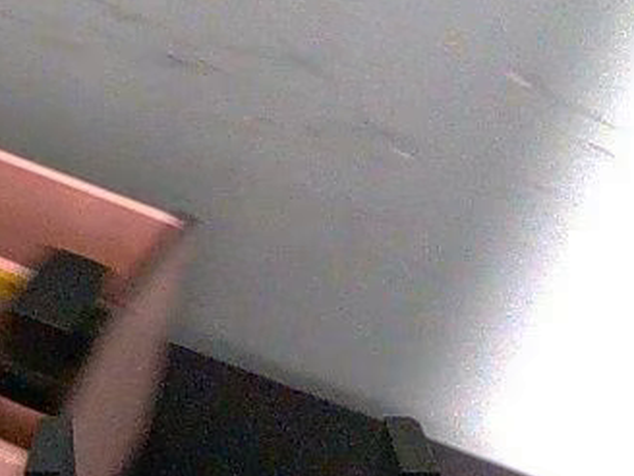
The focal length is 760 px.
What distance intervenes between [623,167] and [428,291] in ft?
0.368

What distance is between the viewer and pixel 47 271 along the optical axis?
0.245m

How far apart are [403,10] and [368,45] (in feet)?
0.073

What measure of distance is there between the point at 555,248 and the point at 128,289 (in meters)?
0.226

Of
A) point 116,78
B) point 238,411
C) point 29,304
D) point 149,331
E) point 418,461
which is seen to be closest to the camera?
point 418,461

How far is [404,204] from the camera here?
0.397m

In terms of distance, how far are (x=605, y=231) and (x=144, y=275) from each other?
0.232 meters

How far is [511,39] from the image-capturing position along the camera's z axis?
34.9cm

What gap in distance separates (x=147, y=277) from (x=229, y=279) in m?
0.166

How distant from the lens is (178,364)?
433 mm

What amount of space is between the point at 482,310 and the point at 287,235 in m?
0.110

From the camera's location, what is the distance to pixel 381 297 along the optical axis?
427 mm

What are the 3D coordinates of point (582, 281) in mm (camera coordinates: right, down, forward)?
(130, 21, 405)

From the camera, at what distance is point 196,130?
1.290 feet

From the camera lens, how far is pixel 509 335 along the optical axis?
0.427 meters

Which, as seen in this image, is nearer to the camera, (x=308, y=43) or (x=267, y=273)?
(x=308, y=43)

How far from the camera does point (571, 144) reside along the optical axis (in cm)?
37.0

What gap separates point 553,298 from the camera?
412 millimetres

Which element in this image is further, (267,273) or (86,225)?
(267,273)

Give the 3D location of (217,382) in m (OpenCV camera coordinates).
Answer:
(-0.057, 0.081, 0.431)

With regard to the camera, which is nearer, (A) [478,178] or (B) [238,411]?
(A) [478,178]

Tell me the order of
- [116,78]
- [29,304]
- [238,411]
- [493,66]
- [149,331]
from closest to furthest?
1. [29,304]
2. [149,331]
3. [493,66]
4. [116,78]
5. [238,411]

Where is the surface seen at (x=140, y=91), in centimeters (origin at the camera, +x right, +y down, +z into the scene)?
(-9.2, -7.6, 38.6)
